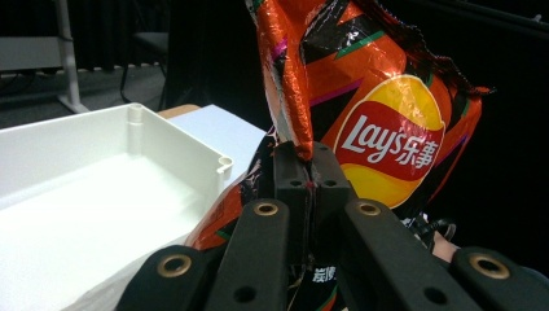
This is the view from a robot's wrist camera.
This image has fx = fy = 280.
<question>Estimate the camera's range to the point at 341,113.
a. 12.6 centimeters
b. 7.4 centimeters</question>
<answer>a</answer>
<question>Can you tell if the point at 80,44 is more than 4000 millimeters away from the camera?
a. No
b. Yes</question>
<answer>a</answer>
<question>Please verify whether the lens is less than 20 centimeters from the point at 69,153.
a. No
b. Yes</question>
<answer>a</answer>
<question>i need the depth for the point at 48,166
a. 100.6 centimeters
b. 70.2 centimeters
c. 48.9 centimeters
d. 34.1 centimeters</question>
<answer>d</answer>
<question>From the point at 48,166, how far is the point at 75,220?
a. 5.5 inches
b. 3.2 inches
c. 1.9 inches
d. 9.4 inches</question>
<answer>b</answer>
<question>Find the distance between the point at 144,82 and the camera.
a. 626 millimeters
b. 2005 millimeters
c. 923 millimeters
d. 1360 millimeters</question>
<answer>b</answer>
